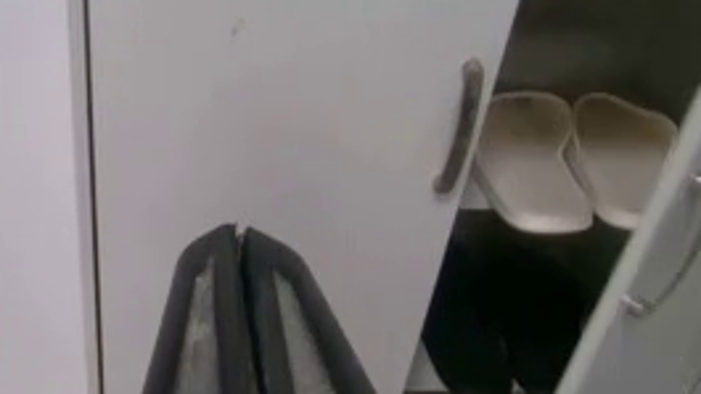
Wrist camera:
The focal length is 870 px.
### Any idea how far the point at (x=625, y=91) is from the point at (x=509, y=62)? Report lengths in cm. No need to be exact.
12 centimeters

### Give me the range from the camera to the point at (x=48, y=173). Report lengths in cm. No need to be exact.
83 centimeters

### please estimate depth for the point at (x=432, y=234)
Report lengths in cm. No need to be exact.
61 centimeters

### Estimate depth: the point at (x=675, y=88). Report lengths in cm. No need to be exact.
83 centimeters

### How far away does the point at (x=509, y=62) sit from the point where this was shot? Report lengths in cm. No need to be exact.
87 centimeters

### Need the farther of the point at (x=625, y=91) and the point at (x=363, y=152) from the camera.
the point at (x=625, y=91)

### distance camera the point at (x=115, y=125)
Report lengths in cm. No need to be exact.
50 centimeters

### how far the point at (x=363, y=152) from the point at (x=432, y=234)
Report lengths in cm. No need to be exact.
9 centimeters

